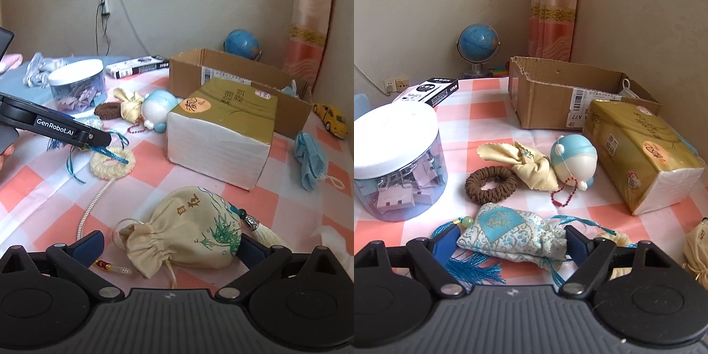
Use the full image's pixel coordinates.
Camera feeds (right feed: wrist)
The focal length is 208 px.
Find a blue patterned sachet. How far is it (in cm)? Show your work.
Location: (510, 233)
Edge pixels: (508, 260), (521, 210)
Size in pixels = sqrt((521 - 508)^2 + (260 - 210)^2) = 52 px
Real size: about 3.6 cm
Distance = focal length * real size / size in pixels = 208 * 3.6 / 52 = 14.4 cm
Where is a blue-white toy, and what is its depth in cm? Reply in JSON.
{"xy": [573, 159], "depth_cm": 17.8}
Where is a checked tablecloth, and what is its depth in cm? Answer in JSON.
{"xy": [481, 120], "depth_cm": 28.8}
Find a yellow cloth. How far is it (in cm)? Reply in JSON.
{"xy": [531, 165], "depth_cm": 18.6}
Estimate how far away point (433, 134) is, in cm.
15.3
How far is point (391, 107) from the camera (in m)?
0.172
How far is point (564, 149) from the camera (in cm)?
18.4
